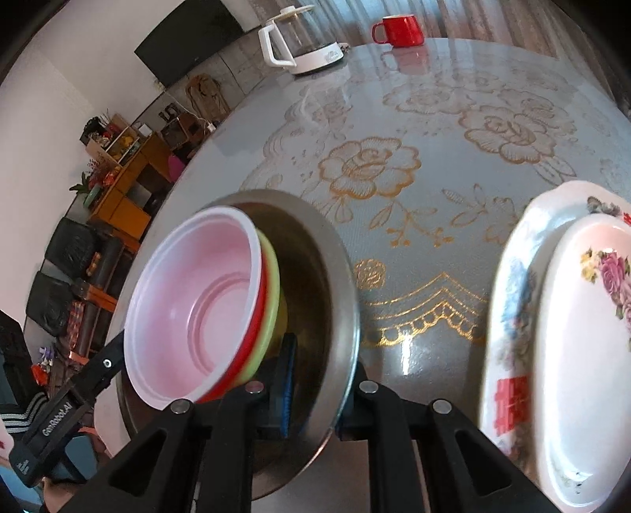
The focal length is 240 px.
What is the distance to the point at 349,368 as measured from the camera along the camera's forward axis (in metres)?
0.076

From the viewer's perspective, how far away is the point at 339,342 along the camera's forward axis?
81mm

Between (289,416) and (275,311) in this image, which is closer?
(289,416)

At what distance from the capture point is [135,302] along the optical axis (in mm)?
132

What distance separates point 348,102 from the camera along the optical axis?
0.257 meters

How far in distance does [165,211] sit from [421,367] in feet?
1.281

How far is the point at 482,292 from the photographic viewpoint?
10.8 cm

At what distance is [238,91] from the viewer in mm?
1572

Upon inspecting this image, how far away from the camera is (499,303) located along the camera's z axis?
0.221 feet

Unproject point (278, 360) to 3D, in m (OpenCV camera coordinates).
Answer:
(-0.012, 0.034, 0.091)

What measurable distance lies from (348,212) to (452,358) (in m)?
0.119

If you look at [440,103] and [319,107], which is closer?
[440,103]

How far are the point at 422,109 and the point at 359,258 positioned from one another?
0.197 m

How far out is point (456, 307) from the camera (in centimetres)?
11.2

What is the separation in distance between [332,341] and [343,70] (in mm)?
496

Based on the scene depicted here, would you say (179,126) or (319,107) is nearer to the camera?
(319,107)

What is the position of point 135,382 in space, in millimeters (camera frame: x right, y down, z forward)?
(-96, 59, 97)

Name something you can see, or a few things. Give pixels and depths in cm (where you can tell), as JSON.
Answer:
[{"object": "red mug", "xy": [398, 29]}, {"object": "white kettle", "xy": [296, 47]}, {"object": "steel basin", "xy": [335, 276], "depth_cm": 9.0}, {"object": "pink bowl", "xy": [196, 299], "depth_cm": 15.5}, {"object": "red bowl", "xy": [252, 339], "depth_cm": 8.9}]
